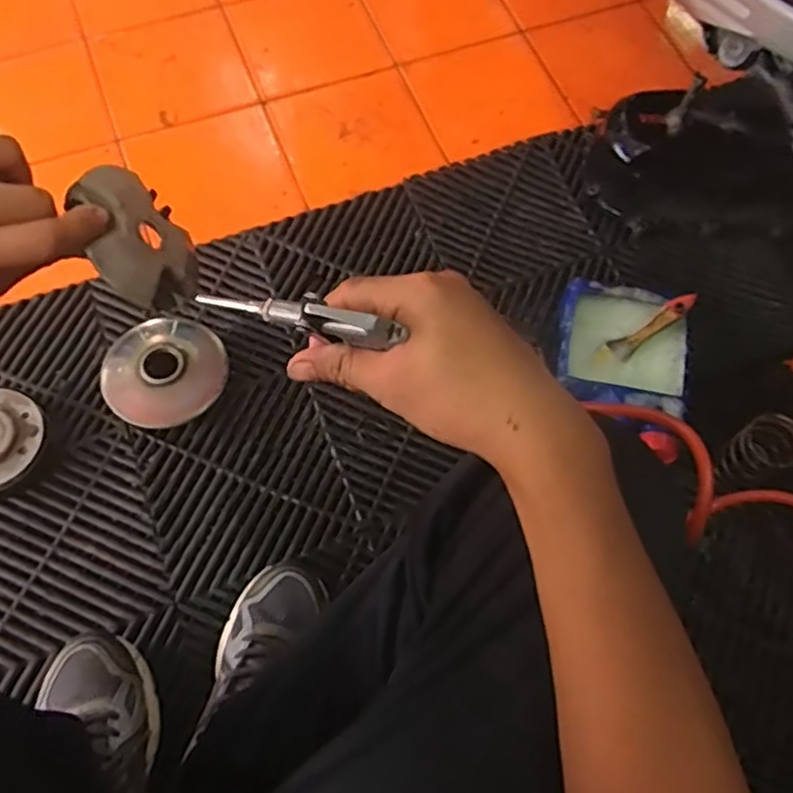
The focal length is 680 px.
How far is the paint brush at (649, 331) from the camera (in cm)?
77.1
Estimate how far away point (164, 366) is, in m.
0.75
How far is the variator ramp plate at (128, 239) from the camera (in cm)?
39.2
